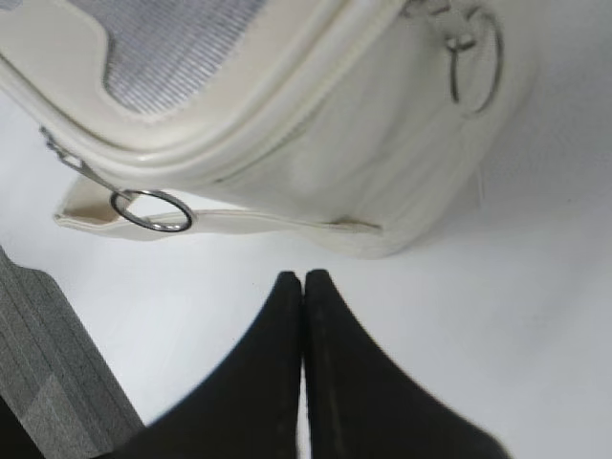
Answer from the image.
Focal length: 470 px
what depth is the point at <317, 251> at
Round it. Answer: 22 centimetres or so.
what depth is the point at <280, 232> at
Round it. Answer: 23 centimetres or so.
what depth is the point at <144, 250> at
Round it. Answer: 27 centimetres or so.
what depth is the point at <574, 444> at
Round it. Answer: 16 centimetres or so.
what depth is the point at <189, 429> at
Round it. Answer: 6 centimetres or so.
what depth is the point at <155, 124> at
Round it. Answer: 10 centimetres or so.
